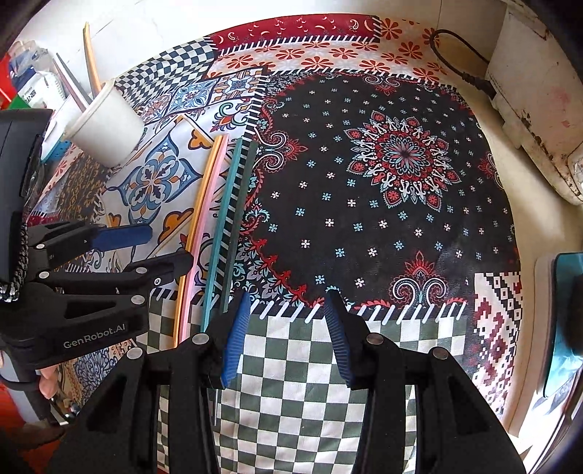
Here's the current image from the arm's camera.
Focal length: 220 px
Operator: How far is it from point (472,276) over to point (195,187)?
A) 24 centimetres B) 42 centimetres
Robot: A
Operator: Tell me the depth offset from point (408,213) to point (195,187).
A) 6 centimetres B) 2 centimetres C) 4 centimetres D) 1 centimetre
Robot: C
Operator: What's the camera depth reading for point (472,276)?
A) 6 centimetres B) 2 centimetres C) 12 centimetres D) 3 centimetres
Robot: C
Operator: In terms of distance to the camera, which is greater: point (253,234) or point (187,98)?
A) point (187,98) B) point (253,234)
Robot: A
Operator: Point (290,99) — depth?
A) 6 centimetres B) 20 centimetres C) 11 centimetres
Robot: B
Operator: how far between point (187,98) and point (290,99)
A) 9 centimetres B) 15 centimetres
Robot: B
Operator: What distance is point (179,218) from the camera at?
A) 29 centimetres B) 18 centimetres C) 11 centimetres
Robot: B
